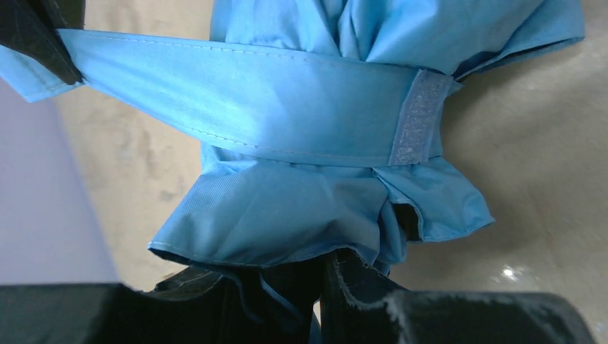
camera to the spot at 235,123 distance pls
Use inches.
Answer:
around 4.3 in
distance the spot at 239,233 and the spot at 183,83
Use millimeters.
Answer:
around 58 mm
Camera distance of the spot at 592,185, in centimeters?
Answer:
around 11.5 cm
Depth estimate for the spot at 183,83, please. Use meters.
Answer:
around 0.109 m
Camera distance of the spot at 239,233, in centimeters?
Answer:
around 9.1 cm
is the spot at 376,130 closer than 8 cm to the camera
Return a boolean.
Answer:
false
